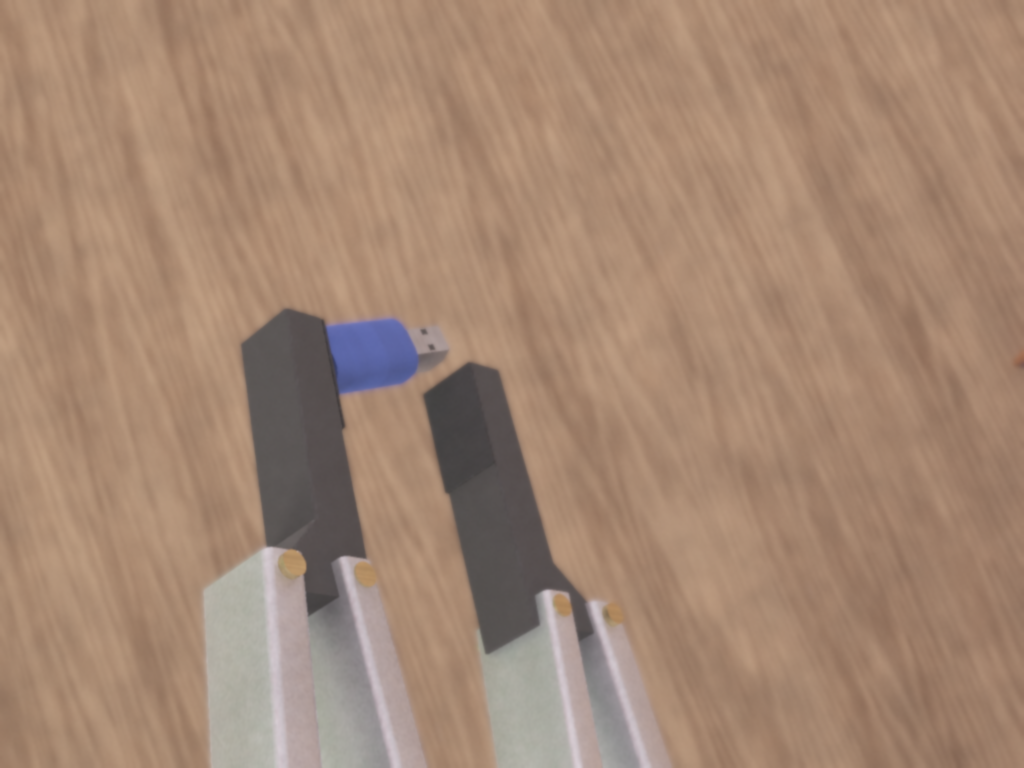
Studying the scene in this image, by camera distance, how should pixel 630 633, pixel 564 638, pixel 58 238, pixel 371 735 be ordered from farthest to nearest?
pixel 58 238 → pixel 630 633 → pixel 564 638 → pixel 371 735

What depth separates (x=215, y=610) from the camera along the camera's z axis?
10.48 inches

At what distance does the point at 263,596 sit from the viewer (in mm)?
258

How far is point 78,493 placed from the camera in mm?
1628

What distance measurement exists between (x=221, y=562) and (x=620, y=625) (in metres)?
1.329

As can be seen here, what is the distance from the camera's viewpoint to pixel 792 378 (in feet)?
5.475

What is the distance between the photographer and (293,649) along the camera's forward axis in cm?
25.5

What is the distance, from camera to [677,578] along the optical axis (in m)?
1.603

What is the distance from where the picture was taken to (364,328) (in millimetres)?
313

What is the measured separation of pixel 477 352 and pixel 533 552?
136.5cm

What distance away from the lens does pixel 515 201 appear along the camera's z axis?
5.676 ft

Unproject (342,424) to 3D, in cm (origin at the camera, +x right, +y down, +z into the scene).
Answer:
(-3.0, 0.7, 29.2)

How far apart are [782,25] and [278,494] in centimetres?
160.3

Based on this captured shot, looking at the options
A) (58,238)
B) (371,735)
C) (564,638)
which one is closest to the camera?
(371,735)

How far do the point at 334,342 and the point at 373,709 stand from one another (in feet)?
0.243

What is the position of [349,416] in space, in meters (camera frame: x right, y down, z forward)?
(-0.162, 0.032, 1.654)

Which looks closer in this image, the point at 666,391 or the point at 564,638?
the point at 564,638

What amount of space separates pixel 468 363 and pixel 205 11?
1560mm

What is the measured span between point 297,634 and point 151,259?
1499 mm

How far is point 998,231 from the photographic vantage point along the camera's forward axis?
1721 mm

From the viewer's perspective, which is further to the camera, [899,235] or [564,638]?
[899,235]

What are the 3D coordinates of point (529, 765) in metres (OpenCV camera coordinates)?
(0.003, 0.068, 0.296)
